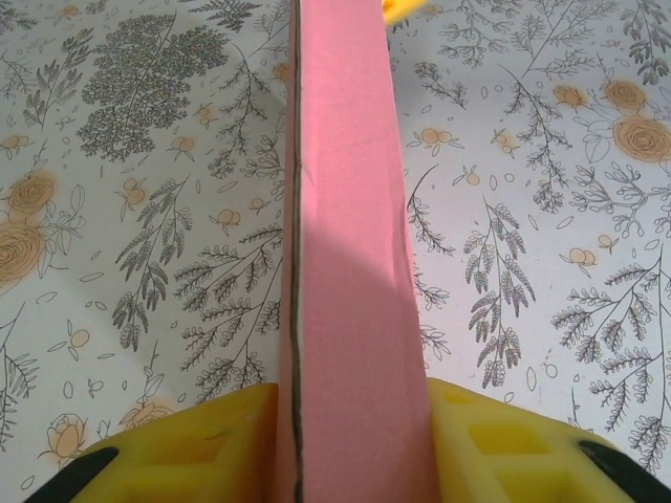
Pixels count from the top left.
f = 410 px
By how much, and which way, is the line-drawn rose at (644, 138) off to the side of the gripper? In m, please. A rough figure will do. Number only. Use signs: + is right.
0.20
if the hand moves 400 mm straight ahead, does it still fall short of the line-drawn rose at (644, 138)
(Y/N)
N
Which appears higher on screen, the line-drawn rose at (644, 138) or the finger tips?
the line-drawn rose at (644, 138)
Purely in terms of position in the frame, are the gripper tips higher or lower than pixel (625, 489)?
higher
